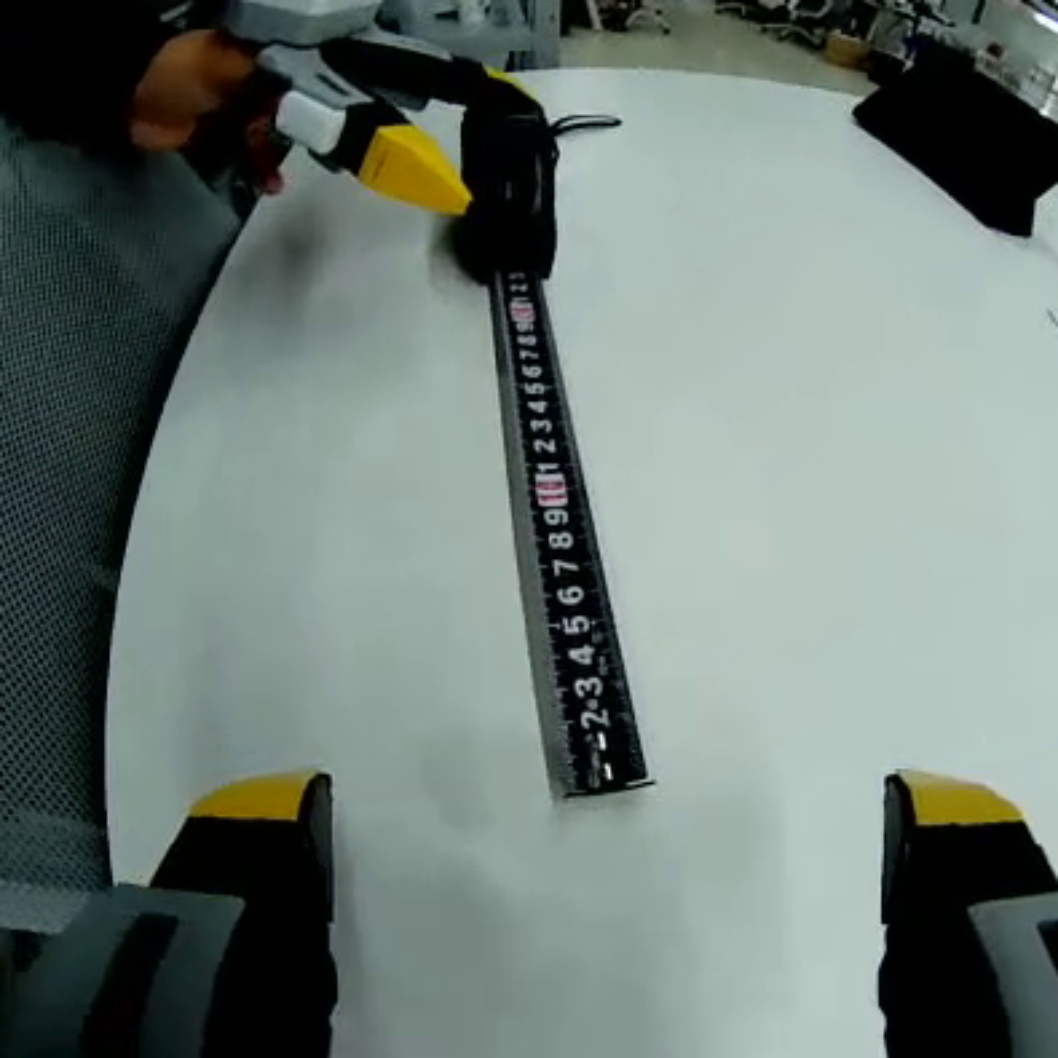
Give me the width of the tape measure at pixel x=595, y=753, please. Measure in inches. roughly 1.0 in
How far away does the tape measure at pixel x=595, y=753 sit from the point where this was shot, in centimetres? roughly 14.9 cm
